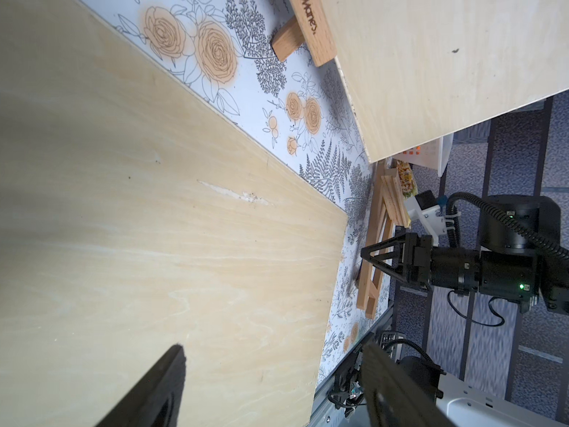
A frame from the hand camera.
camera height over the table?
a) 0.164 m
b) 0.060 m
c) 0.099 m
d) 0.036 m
a)

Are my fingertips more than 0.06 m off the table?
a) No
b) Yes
b)

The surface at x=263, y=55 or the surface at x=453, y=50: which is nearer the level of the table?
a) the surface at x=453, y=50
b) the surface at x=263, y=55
b)

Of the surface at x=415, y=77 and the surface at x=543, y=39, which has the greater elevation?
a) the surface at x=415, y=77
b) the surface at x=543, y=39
b)

